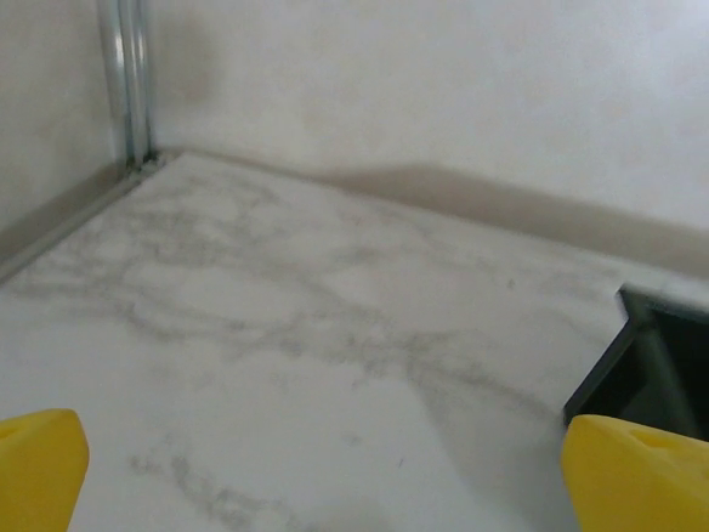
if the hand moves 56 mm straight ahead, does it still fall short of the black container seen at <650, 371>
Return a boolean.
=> true
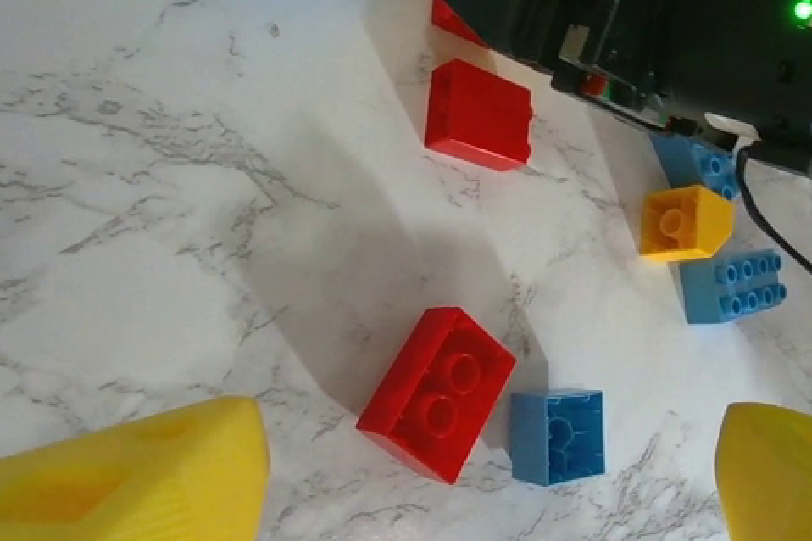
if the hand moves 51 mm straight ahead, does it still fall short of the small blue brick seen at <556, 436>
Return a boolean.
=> true
